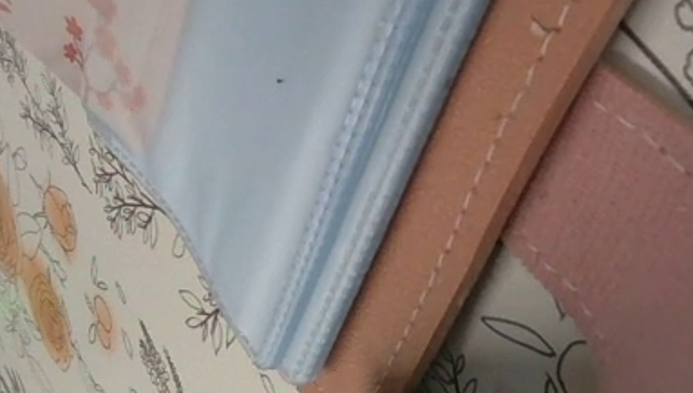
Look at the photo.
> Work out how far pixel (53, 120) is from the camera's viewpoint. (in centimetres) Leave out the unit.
17.5
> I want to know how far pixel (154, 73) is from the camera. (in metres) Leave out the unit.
0.107
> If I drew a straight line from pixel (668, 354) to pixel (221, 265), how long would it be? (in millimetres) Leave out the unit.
61
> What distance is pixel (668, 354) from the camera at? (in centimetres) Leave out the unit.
6.4
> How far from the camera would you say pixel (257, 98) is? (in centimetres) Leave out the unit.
9.0
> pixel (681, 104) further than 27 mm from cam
yes
